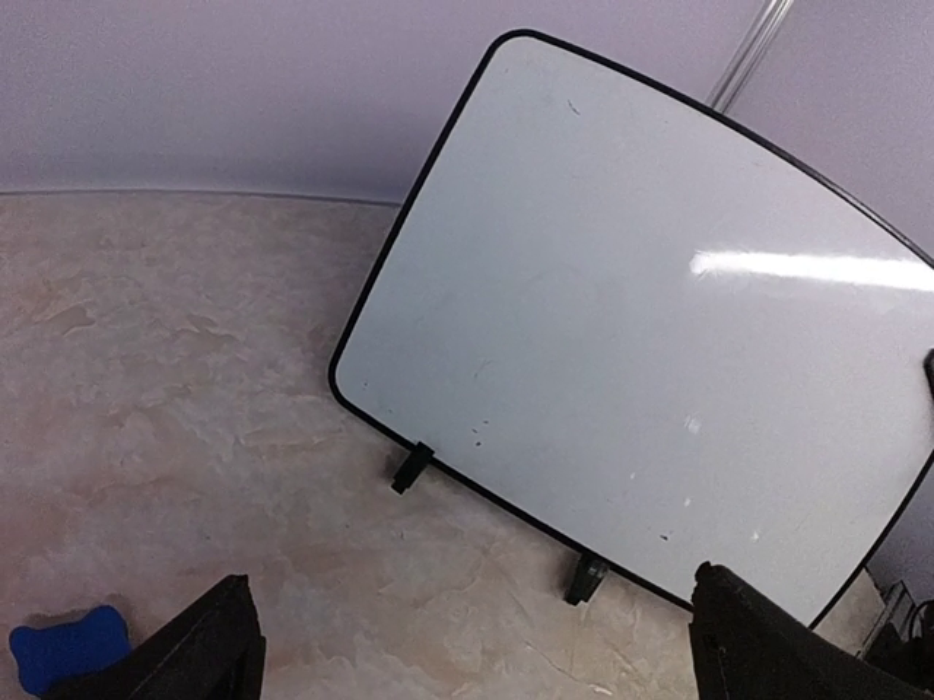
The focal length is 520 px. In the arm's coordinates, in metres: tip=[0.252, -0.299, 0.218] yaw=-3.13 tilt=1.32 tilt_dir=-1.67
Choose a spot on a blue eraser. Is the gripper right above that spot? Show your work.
Blue eraser: pixel (76, 656)
Going straight down, the gripper lands: below the picture
Error right in the picture ≈ -0.133 m
Error up in the picture ≈ -0.008 m (measured parallel to the ground, though from here the point appears above the landing spot)
Picture right, in the arm's axes = (cos(yaw), sin(yaw)) = (cos(-3.13), sin(-3.13)) = (-1.000, -0.012)
Picture up, in the arm's axes = (-sin(yaw), cos(yaw)) = (0.012, -1.000)
Move = error right × picture right + error up × picture up = -0.133 × (-1.000, -0.012) + (-0.008) × (0.012, -1.000) = (0.133, 0.010) m
New position = tip + move = (0.252, -0.299) + (0.133, 0.010) = (0.385, -0.289) m
Distance to move = √(0.133² + 0.010²) = 0.133 m
Lined up (within 0.02 m)? 0.133 ≥ 0.02, so no
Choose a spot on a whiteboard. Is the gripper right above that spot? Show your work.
Whiteboard: pixel (631, 320)
Going straight down, the gripper lands: below the picture
Error right in the picture ≈ 0.129 m
Error up in the picture ≈ 0.207 m
Picture right, in the arm's axes = (cos(yaw), sin(yaw)) = (cos(-3.13), sin(-3.13)) = (-1.000, -0.012)
Picture up, in the arm's axes = (-sin(yaw), cos(yaw)) = (0.012, -1.000)
Move = error right × picture right + error up × picture up = 0.129 × (-1.000, -0.012) + 0.207 × (0.012, -1.000) = (-0.127, -0.209) m
New position = tip + move = (0.252, -0.299) + (-0.127, -0.209) = (0.125, -0.508) m
Distance to move = √((-0.127)² + (-0.209)²) = 0.245 m
Lined up (within 0.02 m)? 0.245 ≥ 0.02, so no
